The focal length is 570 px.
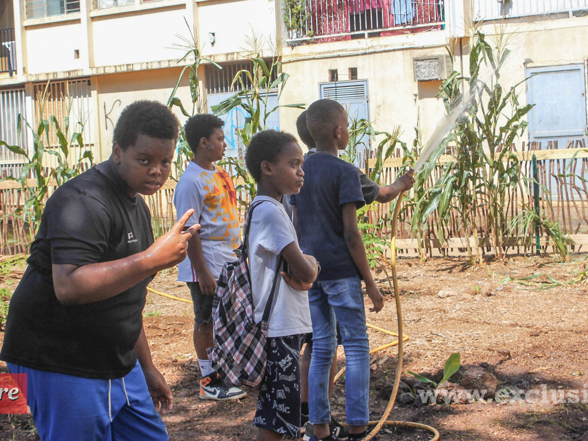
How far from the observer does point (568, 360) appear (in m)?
4.16

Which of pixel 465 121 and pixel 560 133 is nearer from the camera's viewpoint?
pixel 465 121

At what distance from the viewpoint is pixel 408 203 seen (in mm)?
7876

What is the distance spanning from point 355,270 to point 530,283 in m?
4.31

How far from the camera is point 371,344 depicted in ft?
15.4

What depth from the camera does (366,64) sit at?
548 inches

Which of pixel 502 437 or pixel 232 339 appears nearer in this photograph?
pixel 232 339

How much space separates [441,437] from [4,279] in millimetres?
6686

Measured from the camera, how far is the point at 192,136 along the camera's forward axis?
3791 millimetres

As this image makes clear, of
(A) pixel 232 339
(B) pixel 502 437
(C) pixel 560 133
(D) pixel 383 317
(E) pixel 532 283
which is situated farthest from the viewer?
(C) pixel 560 133

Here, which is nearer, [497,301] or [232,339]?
[232,339]

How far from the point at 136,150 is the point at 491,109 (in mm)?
6235

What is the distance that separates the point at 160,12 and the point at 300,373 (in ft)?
45.9

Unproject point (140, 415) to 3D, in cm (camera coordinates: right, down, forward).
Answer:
(-55, 69, 200)

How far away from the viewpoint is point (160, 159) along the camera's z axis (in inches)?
74.8

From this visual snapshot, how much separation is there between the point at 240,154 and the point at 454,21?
27.1 feet

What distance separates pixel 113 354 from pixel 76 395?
0.17 meters

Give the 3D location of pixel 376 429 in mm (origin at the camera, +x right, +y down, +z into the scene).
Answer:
(430, 1096, 3028)

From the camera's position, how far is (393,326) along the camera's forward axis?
17.1 feet

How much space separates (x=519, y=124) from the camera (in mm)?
7288

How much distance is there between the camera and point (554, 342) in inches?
179

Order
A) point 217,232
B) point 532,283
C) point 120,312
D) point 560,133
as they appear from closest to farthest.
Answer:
point 120,312 → point 217,232 → point 532,283 → point 560,133

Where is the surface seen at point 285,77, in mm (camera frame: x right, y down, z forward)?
(-105, -1756, 7029)
